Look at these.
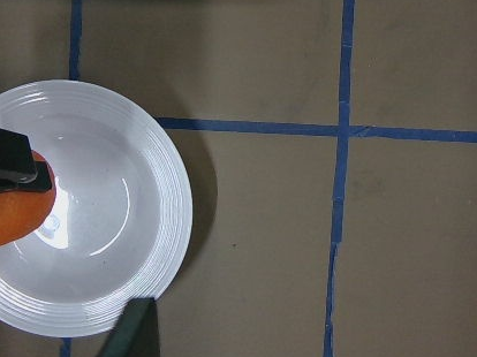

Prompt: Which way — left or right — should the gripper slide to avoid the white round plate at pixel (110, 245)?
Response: Right

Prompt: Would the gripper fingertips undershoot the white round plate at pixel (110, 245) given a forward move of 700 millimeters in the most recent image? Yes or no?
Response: No

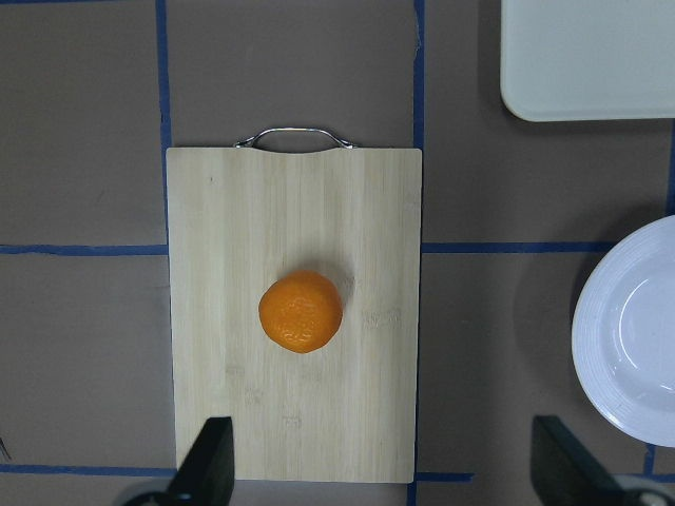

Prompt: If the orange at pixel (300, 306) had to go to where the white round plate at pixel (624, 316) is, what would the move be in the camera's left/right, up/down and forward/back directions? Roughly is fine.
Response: 301 millimeters right, then 15 millimeters down, then 55 millimeters forward

